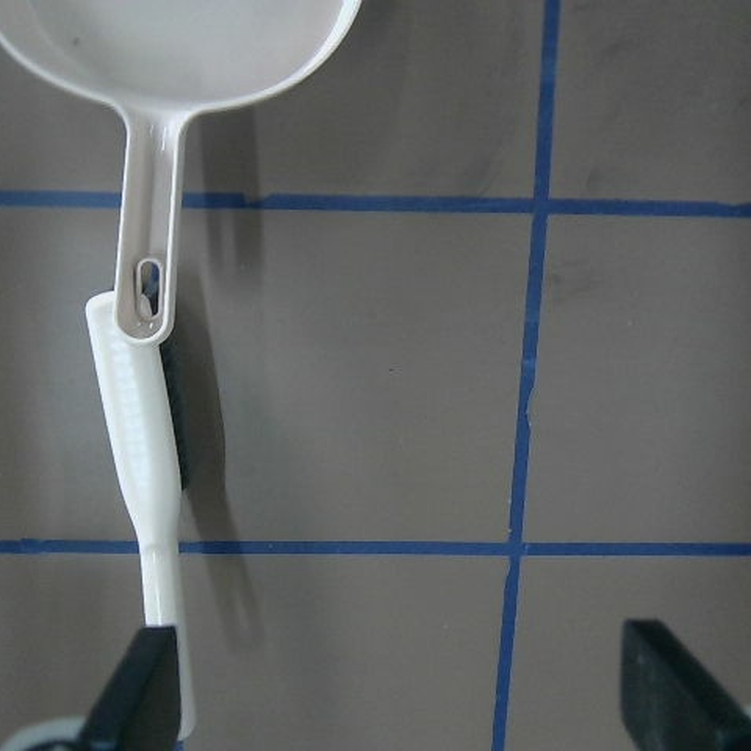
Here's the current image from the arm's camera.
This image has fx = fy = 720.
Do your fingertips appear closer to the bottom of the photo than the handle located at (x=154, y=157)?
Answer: yes
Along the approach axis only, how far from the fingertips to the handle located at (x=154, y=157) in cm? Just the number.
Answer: 24.2
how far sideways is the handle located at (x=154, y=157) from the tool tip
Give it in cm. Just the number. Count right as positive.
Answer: -11.4
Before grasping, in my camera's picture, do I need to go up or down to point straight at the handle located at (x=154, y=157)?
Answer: up
